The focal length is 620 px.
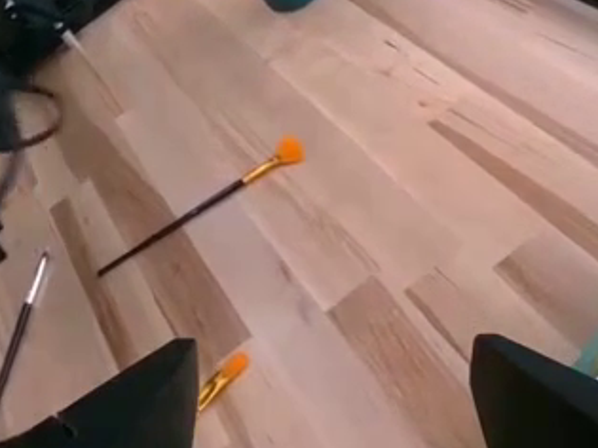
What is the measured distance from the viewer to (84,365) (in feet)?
1.368

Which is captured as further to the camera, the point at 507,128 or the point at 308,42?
the point at 308,42

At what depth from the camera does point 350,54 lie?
0.494m

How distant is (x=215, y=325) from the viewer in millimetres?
398

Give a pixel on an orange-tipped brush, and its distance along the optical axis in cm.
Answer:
(200, 213), 45.7 cm

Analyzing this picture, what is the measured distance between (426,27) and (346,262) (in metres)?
0.208

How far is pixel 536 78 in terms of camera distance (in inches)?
16.33

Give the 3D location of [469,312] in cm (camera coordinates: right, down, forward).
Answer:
(9.5, 4.9, 34.3)

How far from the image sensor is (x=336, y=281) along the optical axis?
1.259 ft

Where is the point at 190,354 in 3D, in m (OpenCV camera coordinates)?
(-0.018, 0.021, 0.098)

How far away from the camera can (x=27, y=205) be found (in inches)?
21.08

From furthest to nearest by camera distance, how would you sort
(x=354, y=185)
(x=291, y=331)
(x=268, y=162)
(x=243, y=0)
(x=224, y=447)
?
(x=243, y=0), (x=268, y=162), (x=354, y=185), (x=291, y=331), (x=224, y=447)

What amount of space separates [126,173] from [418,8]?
27.1cm

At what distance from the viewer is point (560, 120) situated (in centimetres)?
39.0

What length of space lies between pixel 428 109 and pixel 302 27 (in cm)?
15.8

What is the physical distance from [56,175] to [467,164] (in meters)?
0.356

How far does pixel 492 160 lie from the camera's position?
0.392m

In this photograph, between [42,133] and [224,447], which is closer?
[224,447]
